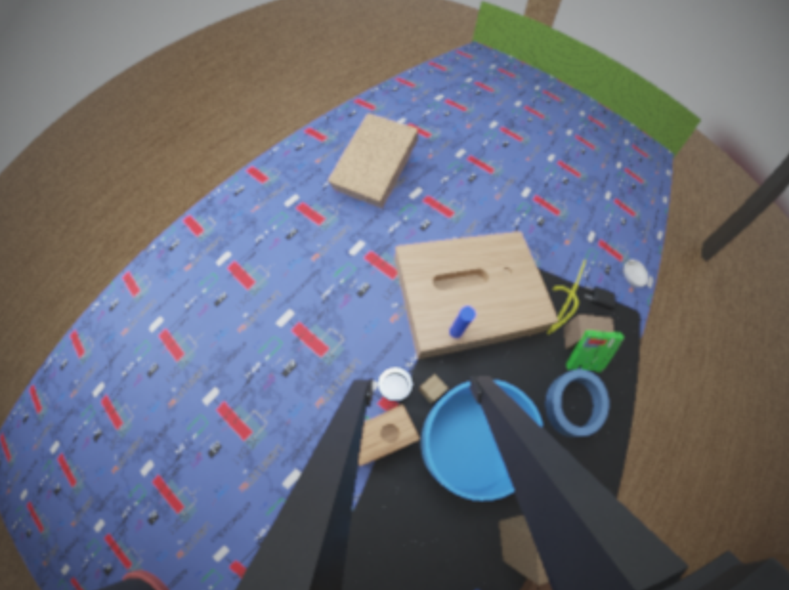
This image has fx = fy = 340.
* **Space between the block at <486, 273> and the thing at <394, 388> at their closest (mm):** 31 mm
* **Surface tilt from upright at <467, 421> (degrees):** 90 deg
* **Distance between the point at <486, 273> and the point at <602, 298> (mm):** 224 mm
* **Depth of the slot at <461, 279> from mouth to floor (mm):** 20 mm
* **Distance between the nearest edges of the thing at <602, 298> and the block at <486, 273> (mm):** 94 mm
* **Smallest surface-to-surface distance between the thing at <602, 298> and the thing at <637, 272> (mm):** 58 mm
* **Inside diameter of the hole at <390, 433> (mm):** 23 mm
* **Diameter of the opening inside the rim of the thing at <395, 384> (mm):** 34 mm
